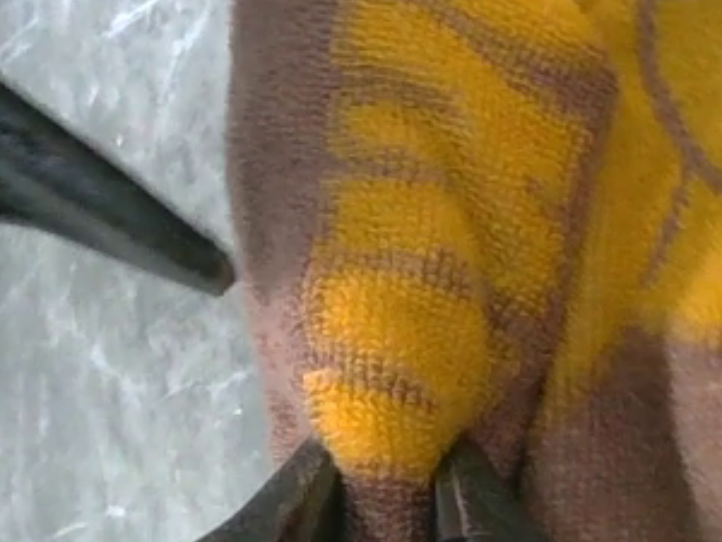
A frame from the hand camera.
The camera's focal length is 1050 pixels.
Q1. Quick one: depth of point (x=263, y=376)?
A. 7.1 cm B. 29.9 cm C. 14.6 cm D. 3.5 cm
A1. C.

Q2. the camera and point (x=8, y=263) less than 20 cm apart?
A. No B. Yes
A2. A.

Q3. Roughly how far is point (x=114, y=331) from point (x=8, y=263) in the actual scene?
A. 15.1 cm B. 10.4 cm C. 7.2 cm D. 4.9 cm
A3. B.

